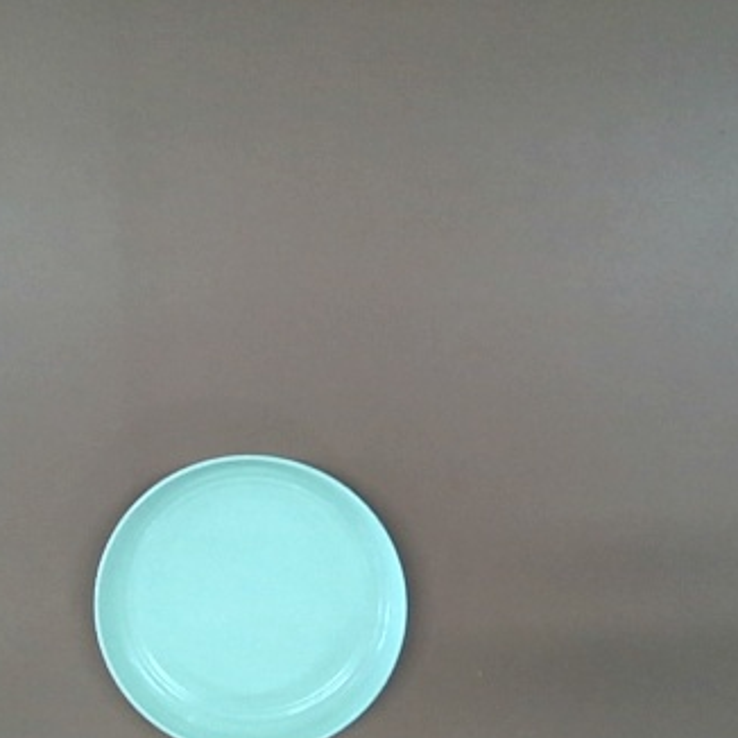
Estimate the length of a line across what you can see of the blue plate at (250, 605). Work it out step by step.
Real span ≈ 19.9 cm
Edges: (96, 606), (406, 606)
Apparent span = 406 - 96 = 310 px
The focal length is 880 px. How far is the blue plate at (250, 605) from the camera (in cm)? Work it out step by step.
Distance from the camera = focal length × real span / apparent span = 880 × 19.9 / 310 = 56.5 cm
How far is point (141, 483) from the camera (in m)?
0.571
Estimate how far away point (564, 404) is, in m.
0.561
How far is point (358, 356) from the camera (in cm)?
55.9
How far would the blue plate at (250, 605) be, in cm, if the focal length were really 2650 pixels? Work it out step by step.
Distance from the camera = focal length × real span / apparent span = 2650 × 19.9 / 310 = 170.1 cm
